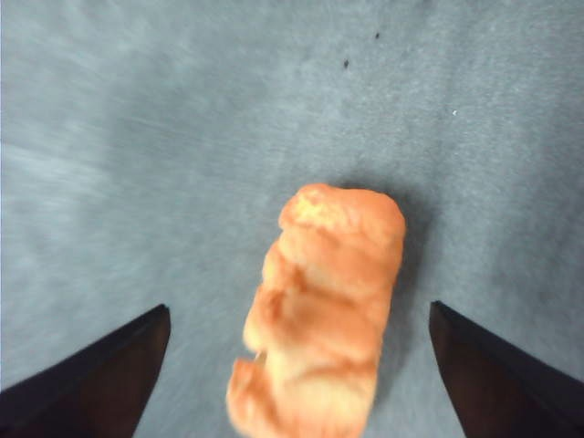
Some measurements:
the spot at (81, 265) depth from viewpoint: 9.6 in
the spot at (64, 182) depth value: 10.4 in
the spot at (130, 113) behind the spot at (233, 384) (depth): 3.8 in
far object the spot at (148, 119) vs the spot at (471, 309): the spot at (148, 119)
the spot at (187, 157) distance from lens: 9.5 in
